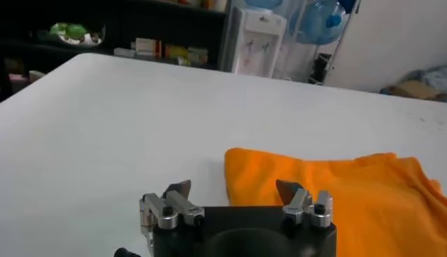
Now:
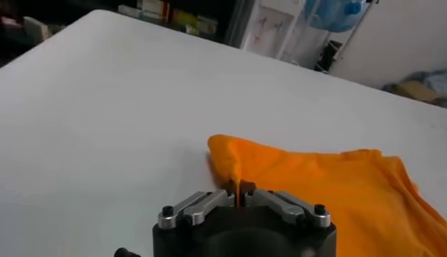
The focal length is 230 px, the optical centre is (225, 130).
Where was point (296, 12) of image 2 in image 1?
[280, 32]
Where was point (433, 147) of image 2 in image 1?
[424, 140]
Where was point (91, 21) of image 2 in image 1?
[78, 63]
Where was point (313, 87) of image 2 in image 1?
[294, 97]
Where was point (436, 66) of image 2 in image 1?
[430, 64]
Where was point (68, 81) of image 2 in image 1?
[46, 119]
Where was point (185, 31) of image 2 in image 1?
[177, 63]
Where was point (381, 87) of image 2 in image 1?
[379, 91]
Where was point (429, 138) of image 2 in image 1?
[420, 132]
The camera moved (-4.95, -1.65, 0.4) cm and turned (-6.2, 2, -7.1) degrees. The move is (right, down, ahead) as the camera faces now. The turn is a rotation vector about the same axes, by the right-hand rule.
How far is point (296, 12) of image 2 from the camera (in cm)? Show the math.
Match in image 1: (280, 32)
Lens distortion: small
Without the rotation = (280, 32) rotated by (6.2, -2, 7.1) degrees = (288, 10)
Disparity in x = 288 - 296 = -8 px, too small to triangulate
Depth by eye ≈ 139.2 cm
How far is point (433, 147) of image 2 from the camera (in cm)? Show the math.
Match in image 1: (424, 140)
Lens distortion: small
Without the rotation = (424, 140) rotated by (6.2, -2, 7.1) degrees = (408, 138)
Disparity in x = 408 - 433 = -25 px
Pixels from centre = 408 - 225 = 183 px
Depth = (focal length × move right - pixels from centre × move ahead) / disparity = (230 × (-4.95) - 183 × 0.4) / (-25) = (-1138.5 - 73.2) / (-25) = -1211.7 / (-25) = 48.5 cm
